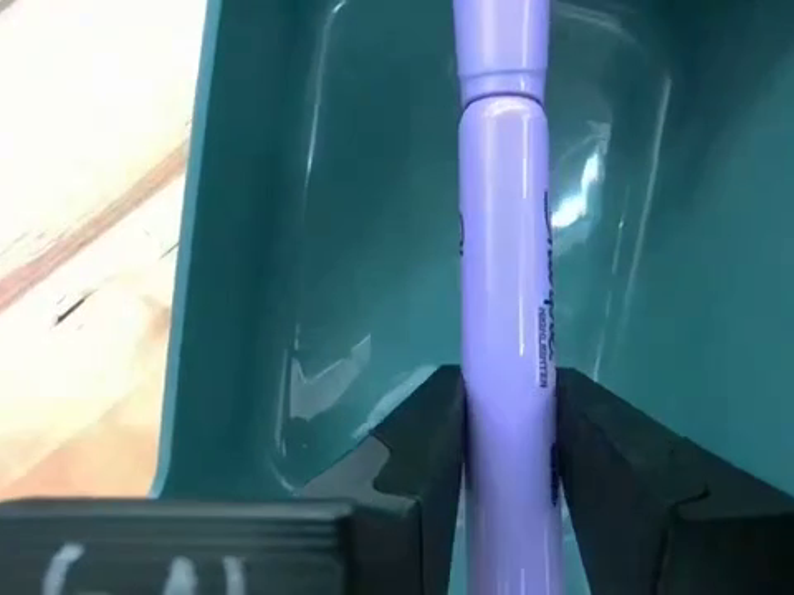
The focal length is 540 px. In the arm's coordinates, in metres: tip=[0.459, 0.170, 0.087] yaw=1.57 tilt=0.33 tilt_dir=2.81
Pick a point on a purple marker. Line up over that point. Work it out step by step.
Purple marker: at (502, 25)
Spot straight below the gripper: (516, 395)
Gap right in the image ~ -0.005 m
Gap up in the image ~ 0.067 m
Image right, in the arm's axes = (cos(yaw), sin(yaw)) = (cos(1.57), sin(1.57)) = (0.001, 1.000)
Image up, in the arm's axes = (-sin(yaw), cos(yaw)) = (-1.000, 0.001)
Move = gap right * image right + gap up * image up = -0.005 * (0.001, 1.000) + 0.067 * (-1.000, 0.001) = (-0.067, -0.005) m
Goal = tip + move = (0.459, 0.170) + (-0.067, -0.005) = (0.392, 0.165) m
Distance to move = sqrt((-0.067)**2 + (-0.005)**2) = 0.067 m
Lined up already (within 0.02 m)? 0.067 >= 0.02, so no
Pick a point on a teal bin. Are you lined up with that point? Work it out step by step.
Teal bin: at (730, 101)
Spot straight below the gripper: (516, 395)
Gap right in the image ~ 0.068 m
Gap up in the image ~ 0.073 m
Image right, in the arm's axes = (cos(yaw), sin(yaw)) = (cos(1.57), sin(1.57)) = (0.001, 1.000)
Image up, in the arm's axes = (-sin(yaw), cos(yaw)) = (-1.000, 0.001)
Move = gap right * image right + gap up * image up = 0.068 * (0.001, 1.000) + 0.073 * (-1.000, 0.001) = (-0.073, 0.068) m
Goal = tip + move = (0.459, 0.170) + (-0.073, 0.068) = (0.386, 0.238) m
Distance to move = sqrt((-0.073)**2 + 0.068**2) = 0.100 m
Lined up (within 0.02 m)? 0.100 >= 0.02, so no
